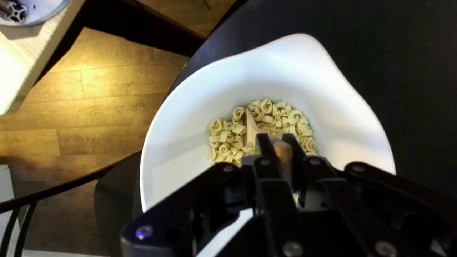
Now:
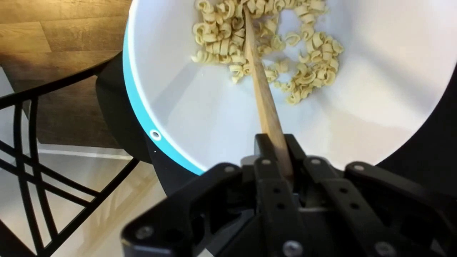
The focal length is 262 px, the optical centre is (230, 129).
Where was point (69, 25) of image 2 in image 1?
[81, 133]
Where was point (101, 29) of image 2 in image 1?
[110, 136]
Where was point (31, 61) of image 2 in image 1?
[38, 163]
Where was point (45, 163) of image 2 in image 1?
out of view
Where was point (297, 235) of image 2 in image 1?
on the gripper
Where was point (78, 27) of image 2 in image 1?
[89, 134]
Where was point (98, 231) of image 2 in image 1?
out of view
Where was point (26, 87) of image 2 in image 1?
[27, 188]
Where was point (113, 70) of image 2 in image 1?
[115, 174]
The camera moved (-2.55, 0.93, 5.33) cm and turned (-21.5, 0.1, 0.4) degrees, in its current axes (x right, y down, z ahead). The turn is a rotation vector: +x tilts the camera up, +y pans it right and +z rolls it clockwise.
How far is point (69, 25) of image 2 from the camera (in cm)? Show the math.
Same point in image 1: (81, 133)
Lens distortion: small
Without the rotation = (81, 133) rotated by (21.5, -0.1, -0.4) degrees = (70, 32)
Parallax in y = 32 - 25 = 7 px, too small to triangulate
Depth by eye ≈ 136.2 cm
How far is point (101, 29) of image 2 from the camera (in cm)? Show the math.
Same point in image 1: (110, 136)
Lens distortion: small
Without the rotation = (110, 136) rotated by (21.5, -0.1, -0.4) degrees = (102, 35)
Parallax in y = 35 - 29 = 6 px, too small to triangulate
Depth by eye ≈ 133.2 cm
